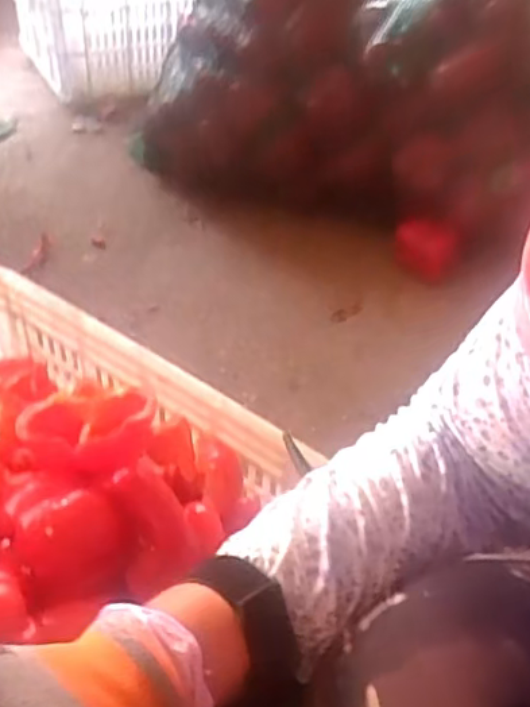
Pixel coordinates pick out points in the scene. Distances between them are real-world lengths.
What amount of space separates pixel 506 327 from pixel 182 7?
55.62 inches

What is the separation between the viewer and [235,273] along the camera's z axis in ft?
4.08

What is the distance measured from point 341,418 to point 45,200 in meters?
0.67

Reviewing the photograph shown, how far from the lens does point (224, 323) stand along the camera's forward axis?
45.85 inches

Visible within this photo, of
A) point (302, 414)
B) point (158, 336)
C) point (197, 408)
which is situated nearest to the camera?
point (197, 408)

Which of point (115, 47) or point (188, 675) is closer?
point (188, 675)

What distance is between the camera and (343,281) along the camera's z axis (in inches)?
46.82

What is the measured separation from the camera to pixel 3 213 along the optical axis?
1271mm

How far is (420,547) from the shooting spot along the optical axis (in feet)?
1.15

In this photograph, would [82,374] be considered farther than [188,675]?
Yes

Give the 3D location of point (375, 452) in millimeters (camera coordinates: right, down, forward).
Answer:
(56, 51, 383)

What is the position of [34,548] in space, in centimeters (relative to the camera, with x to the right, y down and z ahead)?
(-15.5, 13.2, 50.7)

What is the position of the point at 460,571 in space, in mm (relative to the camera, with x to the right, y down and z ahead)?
(87, 97, 331)

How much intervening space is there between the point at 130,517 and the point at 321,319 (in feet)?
2.19

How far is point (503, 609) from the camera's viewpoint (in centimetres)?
29.7

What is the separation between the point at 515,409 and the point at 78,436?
0.36 meters

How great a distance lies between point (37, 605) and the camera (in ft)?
1.66

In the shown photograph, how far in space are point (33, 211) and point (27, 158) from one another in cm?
16.9

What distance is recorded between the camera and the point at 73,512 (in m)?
0.52

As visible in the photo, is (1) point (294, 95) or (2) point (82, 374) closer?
(2) point (82, 374)

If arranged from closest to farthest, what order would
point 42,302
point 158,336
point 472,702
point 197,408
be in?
point 472,702 → point 197,408 → point 42,302 → point 158,336

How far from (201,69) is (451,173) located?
41.6cm

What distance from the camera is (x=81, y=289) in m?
1.17
